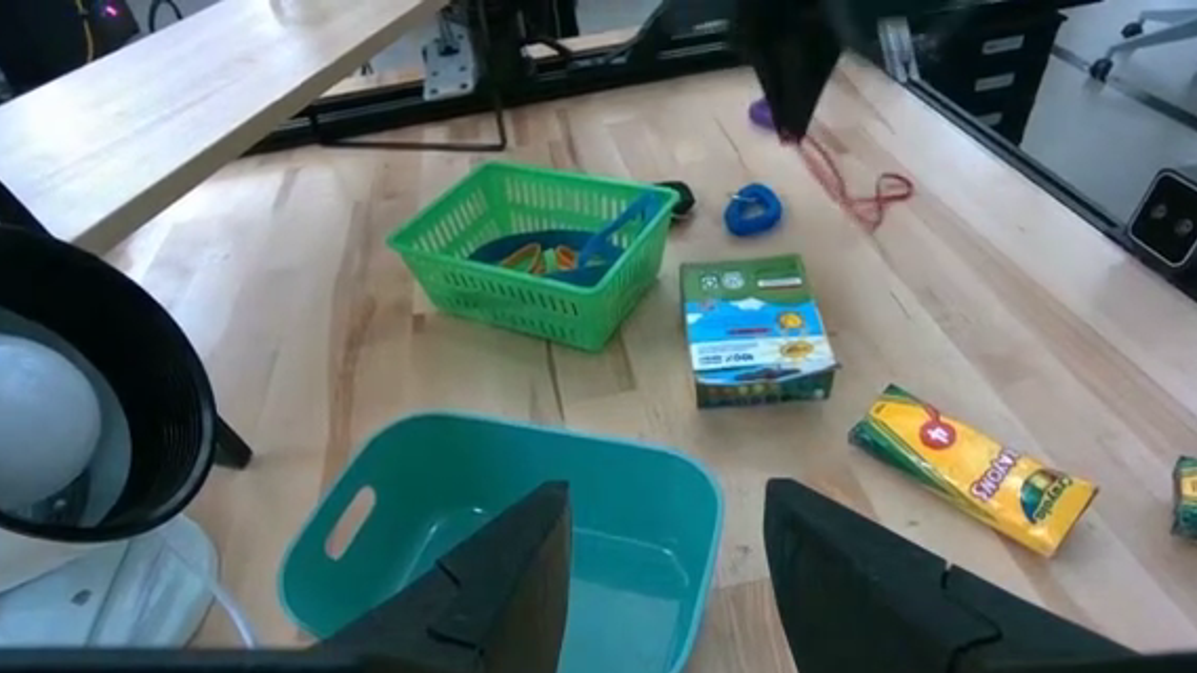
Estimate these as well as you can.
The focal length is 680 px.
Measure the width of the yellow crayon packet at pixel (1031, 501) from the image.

About 3.3 centimetres.

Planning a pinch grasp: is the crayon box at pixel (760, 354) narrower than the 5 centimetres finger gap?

No.

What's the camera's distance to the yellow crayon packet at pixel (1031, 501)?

About 27.9 centimetres.

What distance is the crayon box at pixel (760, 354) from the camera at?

About 34.9 centimetres.

